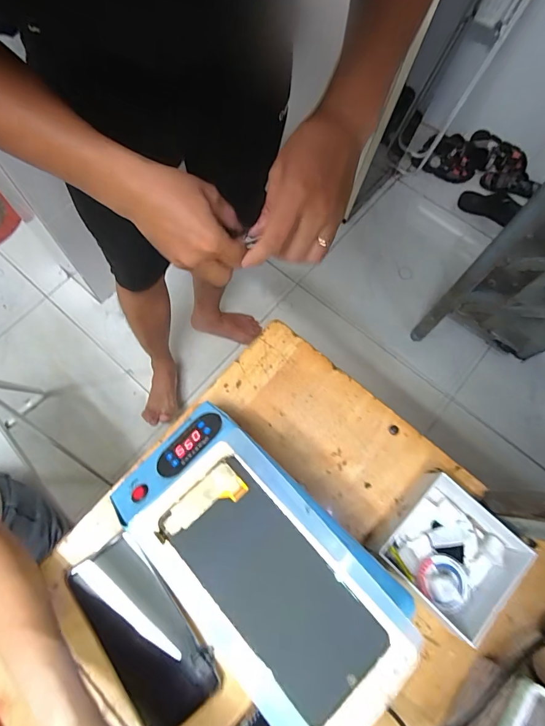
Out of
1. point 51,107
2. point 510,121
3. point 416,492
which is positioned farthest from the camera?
point 510,121

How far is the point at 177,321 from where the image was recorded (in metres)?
1.164

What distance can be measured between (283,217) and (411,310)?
1.093m

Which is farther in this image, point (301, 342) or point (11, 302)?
point (11, 302)

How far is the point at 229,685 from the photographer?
1.135 ft

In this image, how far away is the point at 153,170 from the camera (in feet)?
1.075

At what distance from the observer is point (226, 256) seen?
36.8 cm

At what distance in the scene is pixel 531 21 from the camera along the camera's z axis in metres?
1.193

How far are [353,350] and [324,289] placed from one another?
0.240 meters

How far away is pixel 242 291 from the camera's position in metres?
1.201

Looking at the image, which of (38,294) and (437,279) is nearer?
(38,294)

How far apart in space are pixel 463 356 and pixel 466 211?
1.774 ft

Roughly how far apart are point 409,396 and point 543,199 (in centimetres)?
69.0

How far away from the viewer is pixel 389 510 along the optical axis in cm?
41.6

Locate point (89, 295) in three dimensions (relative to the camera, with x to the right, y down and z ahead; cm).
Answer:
(-60.3, -22.0, 117.8)

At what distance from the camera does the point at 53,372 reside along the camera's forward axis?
108.8 centimetres

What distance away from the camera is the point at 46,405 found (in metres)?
1.047

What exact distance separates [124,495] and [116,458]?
2.564 ft

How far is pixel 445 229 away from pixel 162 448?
134.9 cm

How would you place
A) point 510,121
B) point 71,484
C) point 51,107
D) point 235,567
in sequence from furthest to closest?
point 510,121 → point 71,484 → point 51,107 → point 235,567

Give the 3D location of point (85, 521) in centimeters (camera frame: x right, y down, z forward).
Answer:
(-19.7, 16.5, 37.7)

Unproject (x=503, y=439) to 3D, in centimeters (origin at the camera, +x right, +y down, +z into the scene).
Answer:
(65.0, 21.8, 117.4)

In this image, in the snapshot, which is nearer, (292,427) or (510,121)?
(292,427)
